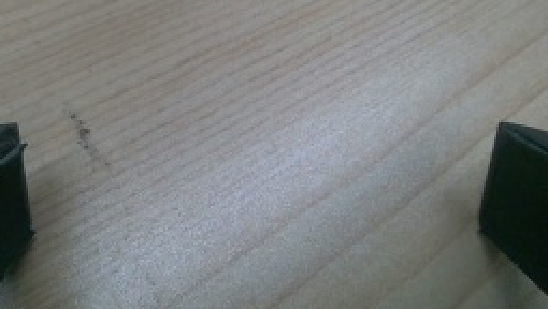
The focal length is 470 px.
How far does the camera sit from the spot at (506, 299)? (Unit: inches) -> about 4.0 inches
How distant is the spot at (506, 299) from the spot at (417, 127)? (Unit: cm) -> about 3.8 centimeters
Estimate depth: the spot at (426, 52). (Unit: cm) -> about 12.0 centimeters
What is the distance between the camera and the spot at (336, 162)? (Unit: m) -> about 0.106 meters
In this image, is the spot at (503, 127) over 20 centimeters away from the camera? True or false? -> false
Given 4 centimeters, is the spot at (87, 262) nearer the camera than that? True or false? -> false
